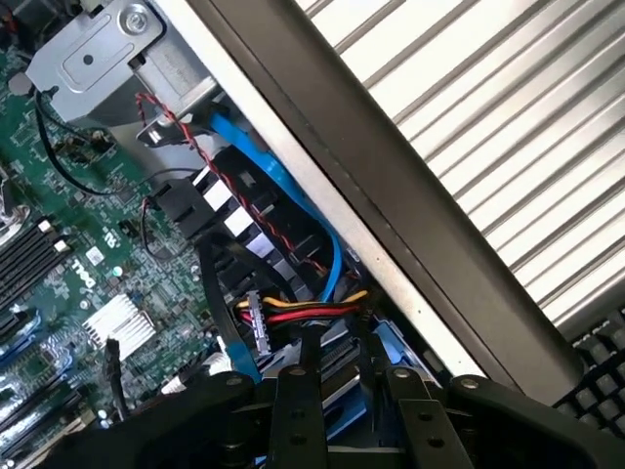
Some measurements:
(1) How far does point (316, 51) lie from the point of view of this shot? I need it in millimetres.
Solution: 161 millimetres.
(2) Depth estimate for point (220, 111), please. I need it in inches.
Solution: 7.4 inches, roughly.
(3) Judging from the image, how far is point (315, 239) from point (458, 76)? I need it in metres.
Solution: It comes to 0.217 metres.
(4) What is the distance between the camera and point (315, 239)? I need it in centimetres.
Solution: 22.6 centimetres from the camera.
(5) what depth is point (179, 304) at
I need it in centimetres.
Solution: Roughly 32.3 centimetres from the viewpoint.
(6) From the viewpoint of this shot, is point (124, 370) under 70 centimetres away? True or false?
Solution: True.
